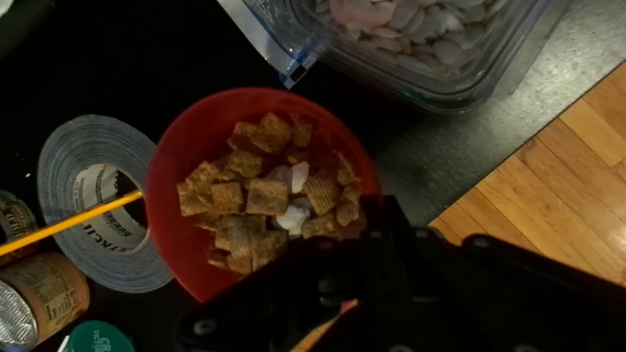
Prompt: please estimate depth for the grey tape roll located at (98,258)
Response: 31.8 centimetres

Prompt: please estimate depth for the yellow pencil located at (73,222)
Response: 30.4 centimetres

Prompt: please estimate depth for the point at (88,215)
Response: 30.9 centimetres

